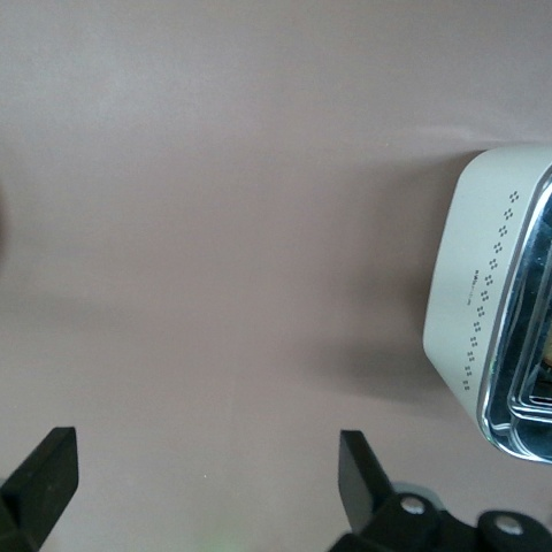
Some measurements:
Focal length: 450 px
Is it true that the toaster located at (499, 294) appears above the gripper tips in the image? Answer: yes
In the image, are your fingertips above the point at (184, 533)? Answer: yes
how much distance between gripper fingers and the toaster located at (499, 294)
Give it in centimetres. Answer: 26.9
